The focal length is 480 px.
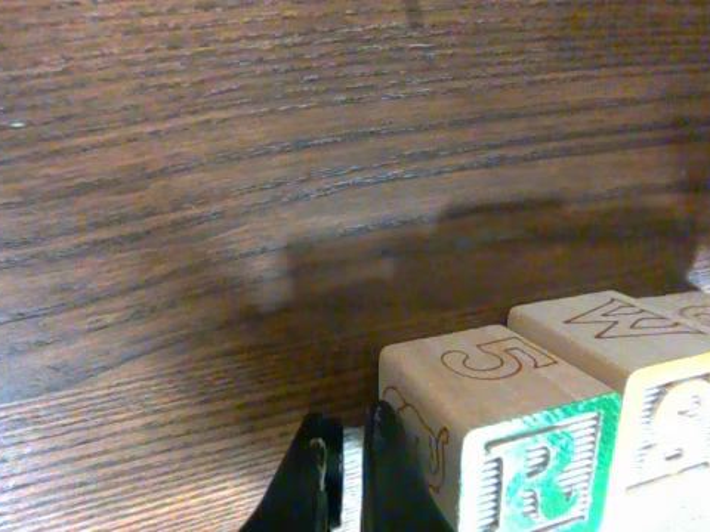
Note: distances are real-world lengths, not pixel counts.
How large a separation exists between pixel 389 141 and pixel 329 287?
0.029 meters

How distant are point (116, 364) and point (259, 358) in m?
0.025

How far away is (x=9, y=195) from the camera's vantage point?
6.9 centimetres

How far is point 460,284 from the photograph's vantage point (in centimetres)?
10.1

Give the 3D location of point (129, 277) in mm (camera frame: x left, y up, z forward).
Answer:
(37, -2, 78)

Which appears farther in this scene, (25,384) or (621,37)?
(621,37)

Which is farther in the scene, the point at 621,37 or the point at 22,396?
the point at 621,37

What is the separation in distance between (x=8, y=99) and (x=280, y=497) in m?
0.067

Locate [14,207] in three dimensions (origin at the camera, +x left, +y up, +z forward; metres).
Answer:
(0.051, 0.009, 0.069)

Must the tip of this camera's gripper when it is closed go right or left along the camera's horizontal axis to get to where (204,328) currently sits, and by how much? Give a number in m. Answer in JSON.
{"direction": "left", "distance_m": 0.022}

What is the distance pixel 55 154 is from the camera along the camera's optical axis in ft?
0.228

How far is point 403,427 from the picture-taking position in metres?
0.083

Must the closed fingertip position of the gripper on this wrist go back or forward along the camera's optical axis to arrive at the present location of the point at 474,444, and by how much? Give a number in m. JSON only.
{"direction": "back", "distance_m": 0.023}

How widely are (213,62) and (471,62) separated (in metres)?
0.046

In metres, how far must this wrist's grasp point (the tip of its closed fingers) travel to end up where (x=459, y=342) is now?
0.032

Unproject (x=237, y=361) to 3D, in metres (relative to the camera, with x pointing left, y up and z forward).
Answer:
(0.022, -0.018, 0.088)

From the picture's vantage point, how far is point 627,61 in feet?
0.332

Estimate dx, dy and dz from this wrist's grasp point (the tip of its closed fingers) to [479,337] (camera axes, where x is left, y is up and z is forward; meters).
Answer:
(-0.030, 0.019, 0.004)

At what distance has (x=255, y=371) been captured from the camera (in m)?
0.090

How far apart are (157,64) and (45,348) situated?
49mm

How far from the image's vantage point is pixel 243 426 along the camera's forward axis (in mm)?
92

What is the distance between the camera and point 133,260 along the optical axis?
77mm

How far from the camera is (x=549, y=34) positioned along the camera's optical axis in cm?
9.3
